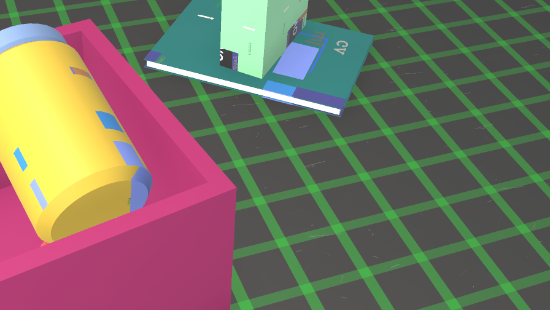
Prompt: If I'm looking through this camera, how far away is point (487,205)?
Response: 0.630 m

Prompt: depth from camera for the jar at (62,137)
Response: 0.443 m

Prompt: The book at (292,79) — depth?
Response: 0.724 m

